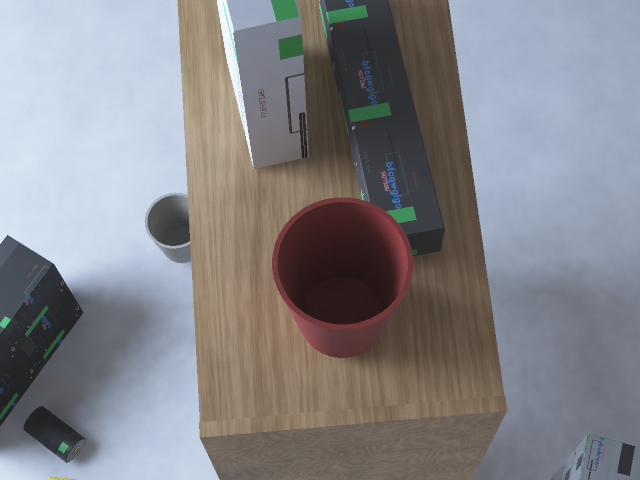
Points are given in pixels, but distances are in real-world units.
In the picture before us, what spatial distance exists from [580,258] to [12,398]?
26.08 inches

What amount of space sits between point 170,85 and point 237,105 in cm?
74.1

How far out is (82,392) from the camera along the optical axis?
4.712 ft

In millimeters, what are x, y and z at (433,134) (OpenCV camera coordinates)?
(75, -69, 842)

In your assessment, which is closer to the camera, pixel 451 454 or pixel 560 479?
pixel 451 454

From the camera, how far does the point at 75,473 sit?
4.604 ft

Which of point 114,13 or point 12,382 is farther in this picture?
point 114,13

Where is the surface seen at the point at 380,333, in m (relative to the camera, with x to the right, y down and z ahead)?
(0.036, 0.055, 0.759)

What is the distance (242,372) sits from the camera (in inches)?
30.93

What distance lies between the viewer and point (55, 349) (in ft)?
4.76

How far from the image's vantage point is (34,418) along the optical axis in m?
1.39

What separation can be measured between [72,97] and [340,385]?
2.918 ft

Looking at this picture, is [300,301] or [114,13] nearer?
[300,301]

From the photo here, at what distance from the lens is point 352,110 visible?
806 millimetres

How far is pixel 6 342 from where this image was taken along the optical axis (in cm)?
131.4

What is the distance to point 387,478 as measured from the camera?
94.8 cm

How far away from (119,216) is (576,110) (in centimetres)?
56.4
